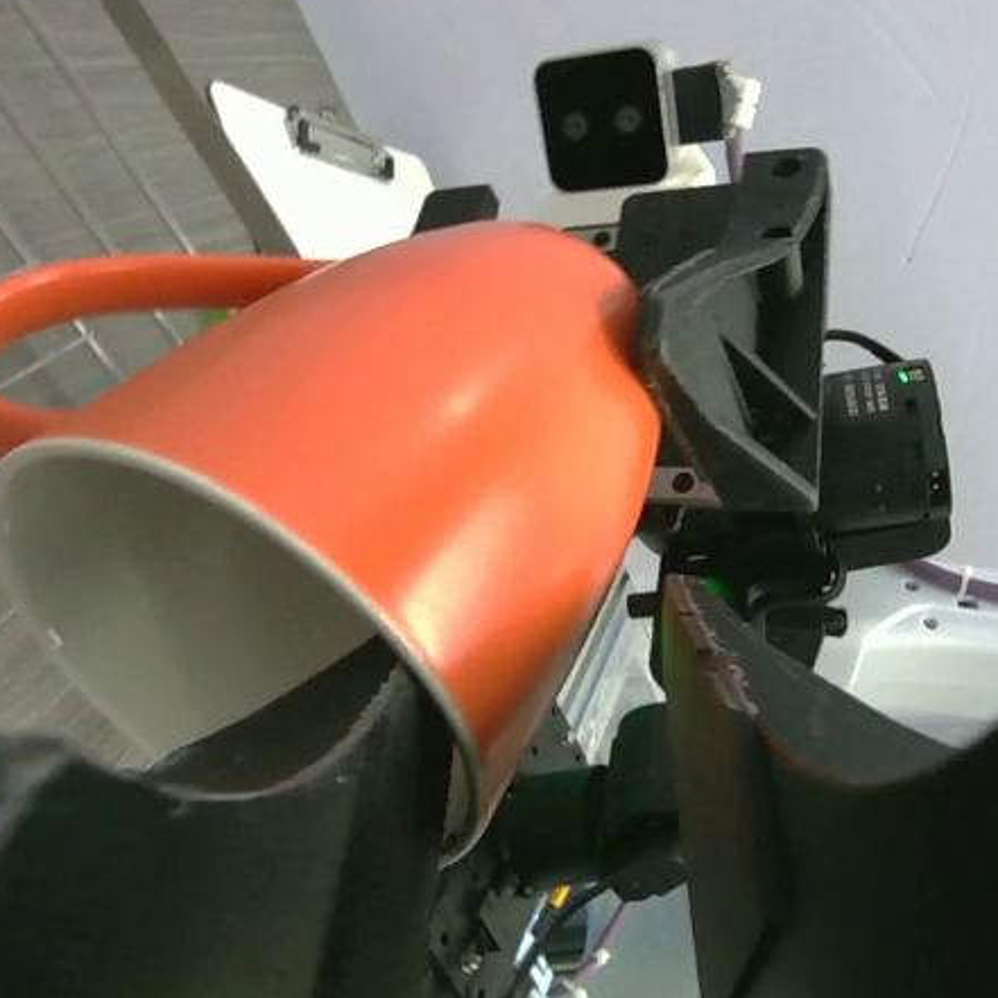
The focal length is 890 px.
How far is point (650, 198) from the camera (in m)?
0.256
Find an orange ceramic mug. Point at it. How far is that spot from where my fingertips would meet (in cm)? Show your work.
Where the fingertips would meet: pixel (570, 589), depth ≈ 14.9 cm
Orange ceramic mug: pixel (399, 453), depth ≈ 10.6 cm
Ahead = object depth - fingertip depth = 10.6 - 14.9 = -4.3 cm
Right of the fingertips ≈ -1.9 cm
Down from the fingertips ≈ -2.1 cm
Straight-line distance = √(ahead² + right² + down²) = √((-4.3)² + (-1.9)² + (-2.1)²) = 5.1 cm
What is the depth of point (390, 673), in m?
0.099
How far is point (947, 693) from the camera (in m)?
0.352
